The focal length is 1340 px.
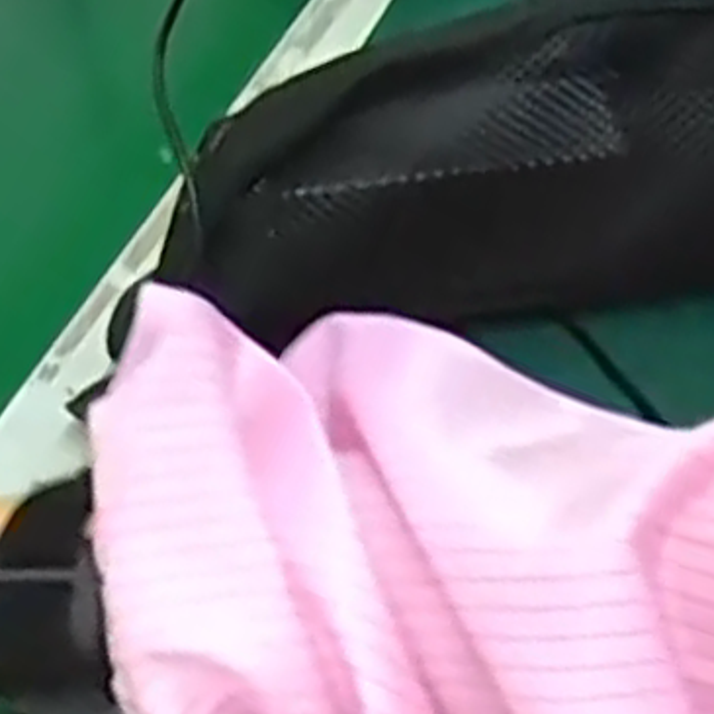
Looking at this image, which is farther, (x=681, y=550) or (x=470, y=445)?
(x=470, y=445)

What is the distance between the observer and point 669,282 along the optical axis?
47.5 centimetres

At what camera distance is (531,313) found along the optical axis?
1.550ft

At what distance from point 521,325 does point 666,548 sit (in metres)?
0.208

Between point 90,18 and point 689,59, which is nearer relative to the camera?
point 689,59

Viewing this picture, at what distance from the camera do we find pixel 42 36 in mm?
1147

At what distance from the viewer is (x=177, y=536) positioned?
0.944ft

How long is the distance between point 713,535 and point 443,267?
8.31 inches

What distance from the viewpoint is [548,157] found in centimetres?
46.4

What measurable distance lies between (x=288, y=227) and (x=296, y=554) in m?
0.186

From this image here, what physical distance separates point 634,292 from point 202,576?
242 mm

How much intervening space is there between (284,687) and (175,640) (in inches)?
0.97

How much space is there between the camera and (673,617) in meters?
0.268

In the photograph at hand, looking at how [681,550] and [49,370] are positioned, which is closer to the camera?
[681,550]

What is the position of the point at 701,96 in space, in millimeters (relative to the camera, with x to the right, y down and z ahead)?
(115, -87, 443)

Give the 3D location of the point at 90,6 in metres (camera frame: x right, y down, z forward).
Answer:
(-0.237, -0.311, 1.181)

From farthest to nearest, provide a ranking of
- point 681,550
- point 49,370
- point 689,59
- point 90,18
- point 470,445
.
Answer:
point 90,18 > point 49,370 > point 689,59 > point 470,445 > point 681,550

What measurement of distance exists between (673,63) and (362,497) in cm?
22.0

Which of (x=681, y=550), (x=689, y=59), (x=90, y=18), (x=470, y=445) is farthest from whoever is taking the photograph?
(x=90, y=18)

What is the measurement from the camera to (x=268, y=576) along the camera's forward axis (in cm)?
28.5

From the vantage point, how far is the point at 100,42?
1189 mm

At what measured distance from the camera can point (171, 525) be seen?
28.8cm

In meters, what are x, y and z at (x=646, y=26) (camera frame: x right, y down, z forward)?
(0.095, -0.109, 0.436)
